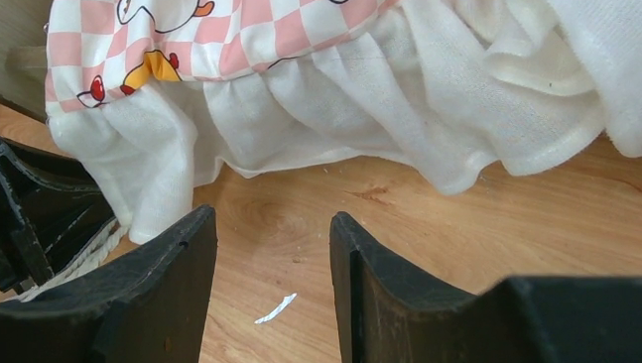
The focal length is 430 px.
Does point (593,175) or point (68,135) sit farther from the camera?
Answer:
point (593,175)
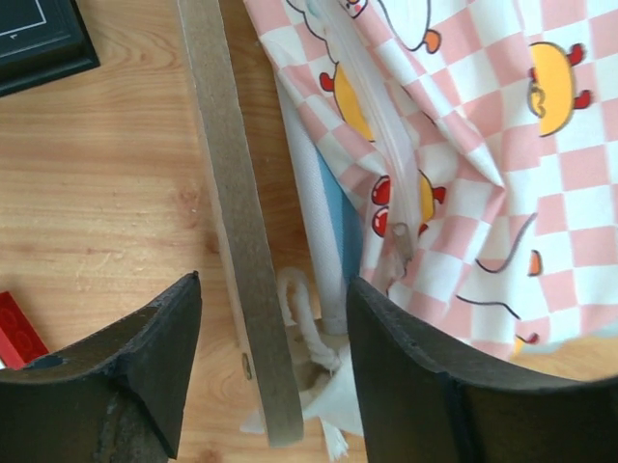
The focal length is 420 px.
Does point (508,304) or point (296,206) sit farther from the camera?
Answer:
point (296,206)
